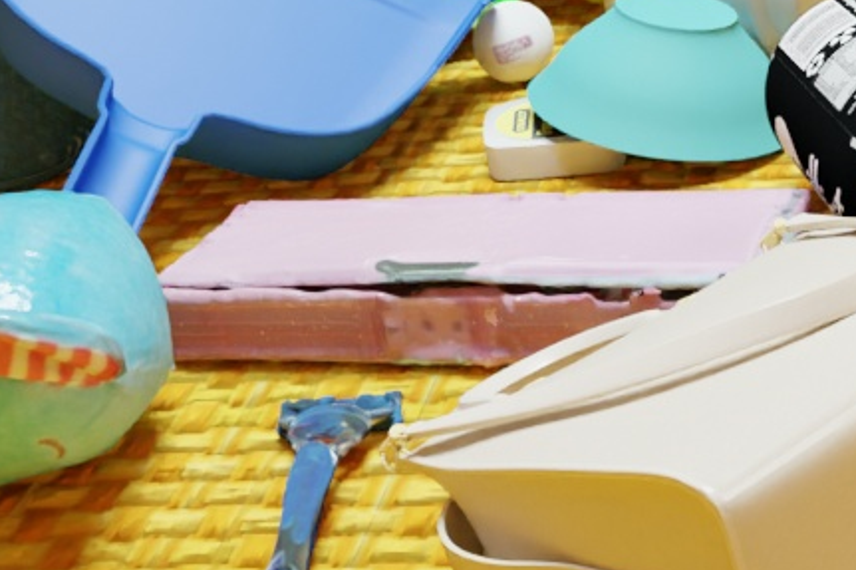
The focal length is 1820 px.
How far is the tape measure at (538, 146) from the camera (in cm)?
80.8
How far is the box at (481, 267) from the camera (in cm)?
66.6
